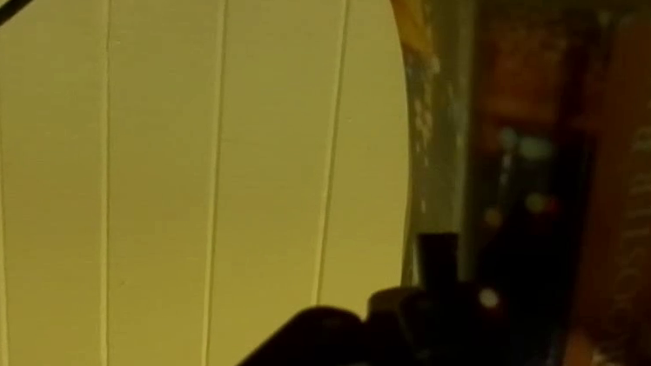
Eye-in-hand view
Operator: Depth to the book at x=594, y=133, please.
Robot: about 10.5 cm
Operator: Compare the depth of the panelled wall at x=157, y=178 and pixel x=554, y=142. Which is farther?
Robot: the panelled wall at x=157, y=178
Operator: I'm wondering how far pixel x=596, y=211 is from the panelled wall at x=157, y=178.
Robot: about 40.6 cm
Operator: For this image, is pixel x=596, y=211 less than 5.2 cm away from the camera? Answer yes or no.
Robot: no
